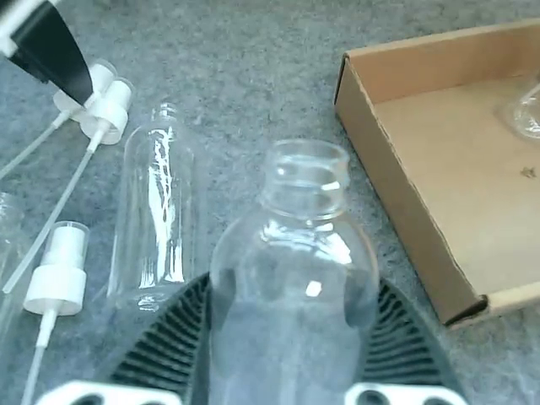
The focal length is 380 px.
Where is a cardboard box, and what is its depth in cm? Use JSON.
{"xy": [452, 175], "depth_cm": 22.1}
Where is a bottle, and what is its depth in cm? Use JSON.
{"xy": [158, 235], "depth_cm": 20.0}
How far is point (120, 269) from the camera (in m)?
0.19
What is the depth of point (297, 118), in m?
0.25
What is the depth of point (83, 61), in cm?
18.9
